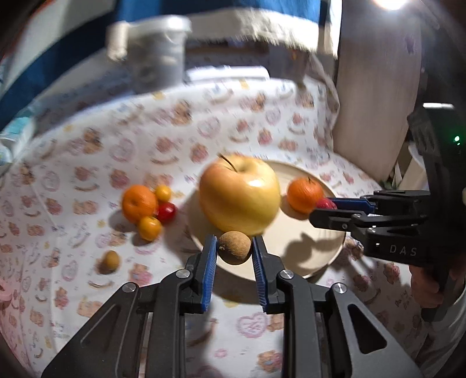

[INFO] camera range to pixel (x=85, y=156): 17.8 centimeters
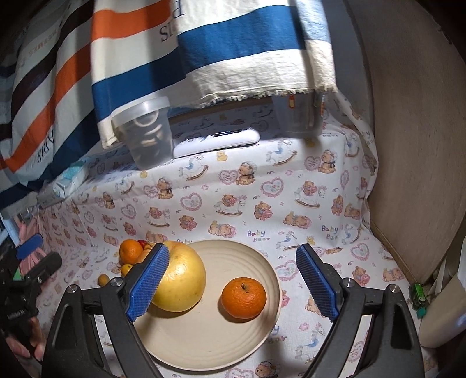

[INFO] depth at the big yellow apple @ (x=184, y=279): 16.8 centimeters
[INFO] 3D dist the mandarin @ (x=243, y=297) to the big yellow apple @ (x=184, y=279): 6.5 centimeters
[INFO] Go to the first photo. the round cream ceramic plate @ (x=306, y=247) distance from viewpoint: 18.7 centimeters
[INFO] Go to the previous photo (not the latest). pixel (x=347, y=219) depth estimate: 12.3 centimeters
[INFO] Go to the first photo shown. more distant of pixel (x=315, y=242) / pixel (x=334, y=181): pixel (x=334, y=181)
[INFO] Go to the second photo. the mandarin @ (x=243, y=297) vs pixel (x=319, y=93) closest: the mandarin @ (x=243, y=297)
